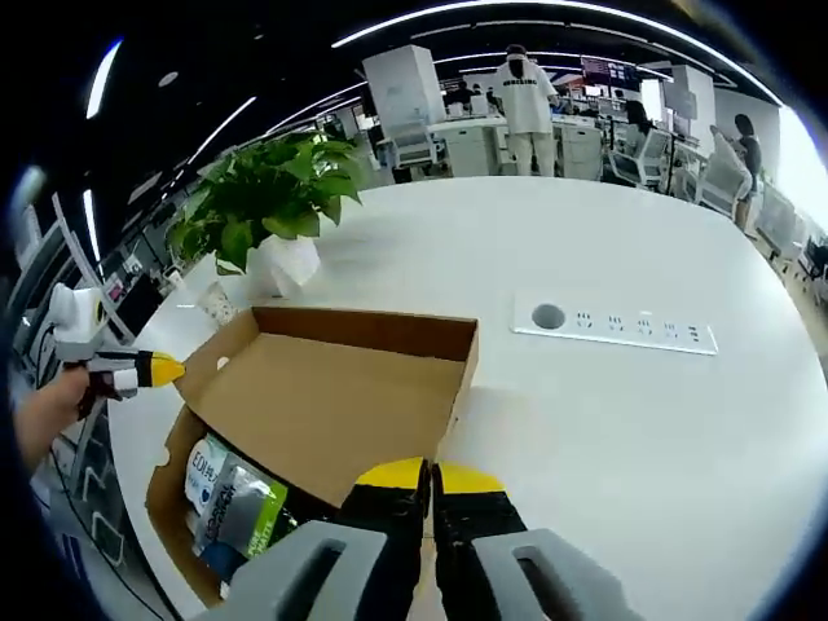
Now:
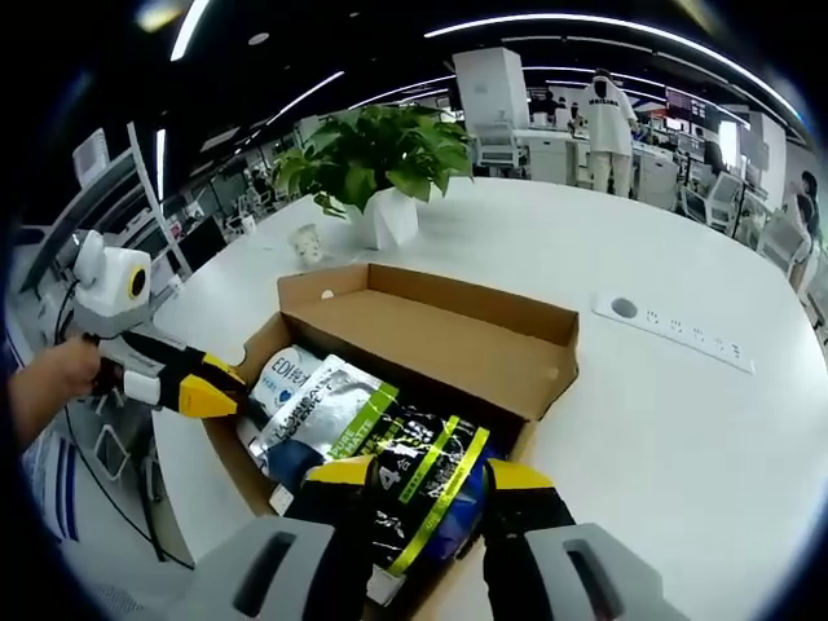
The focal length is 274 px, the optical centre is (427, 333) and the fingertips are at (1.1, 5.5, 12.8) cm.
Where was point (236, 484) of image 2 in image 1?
[189, 585]
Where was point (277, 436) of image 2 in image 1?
[207, 537]
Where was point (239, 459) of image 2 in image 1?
[190, 557]
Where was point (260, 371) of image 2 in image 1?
[185, 468]
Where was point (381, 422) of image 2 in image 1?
[281, 518]
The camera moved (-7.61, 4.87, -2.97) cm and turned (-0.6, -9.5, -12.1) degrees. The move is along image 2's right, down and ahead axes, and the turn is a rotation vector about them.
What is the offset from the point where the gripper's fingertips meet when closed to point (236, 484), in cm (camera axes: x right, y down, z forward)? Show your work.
Same point in image 1: (189, 585)
Lens distortion: too large to triangulate
Estimated depth ≈ 14.3 cm
Right of the camera ≈ -14.2 cm
Down from the camera ≈ 11.2 cm
From the fingertips = (right, down, depth) - fingertips = (-14.2, 11.2, 14.3) - (1.1, 5.5, 12.8) = (-15.3, 5.7, 1.5) cm
Between the fingers? no
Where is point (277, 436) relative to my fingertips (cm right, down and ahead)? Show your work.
Same point in image 1: (207, 537)
Lens distortion: too large to triangulate
Estimated depth ≈ 18.8 cm
Right of the camera ≈ -12.2 cm
Down from the camera ≈ 8.4 cm
From the fingertips = (right, down, depth) - fingertips = (-12.2, 8.4, 18.8) - (1.1, 5.5, 12.8) = (-13.3, 2.9, 6.0) cm
Between the fingers? no
